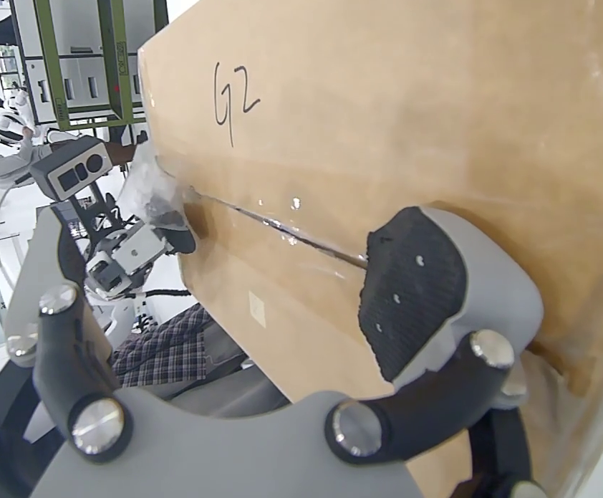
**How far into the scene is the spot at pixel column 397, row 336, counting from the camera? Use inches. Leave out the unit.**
3.7

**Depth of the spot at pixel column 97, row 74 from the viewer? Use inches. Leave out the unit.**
61.0

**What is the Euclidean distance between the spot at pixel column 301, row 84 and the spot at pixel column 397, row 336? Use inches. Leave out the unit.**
3.5

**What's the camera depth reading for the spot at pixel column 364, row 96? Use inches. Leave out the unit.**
4.0

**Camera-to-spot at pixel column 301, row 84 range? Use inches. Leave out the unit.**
4.7

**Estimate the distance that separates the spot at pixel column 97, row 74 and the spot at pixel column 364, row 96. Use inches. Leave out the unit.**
79.4

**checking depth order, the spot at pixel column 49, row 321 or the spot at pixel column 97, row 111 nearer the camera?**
spot at pixel column 49, row 321

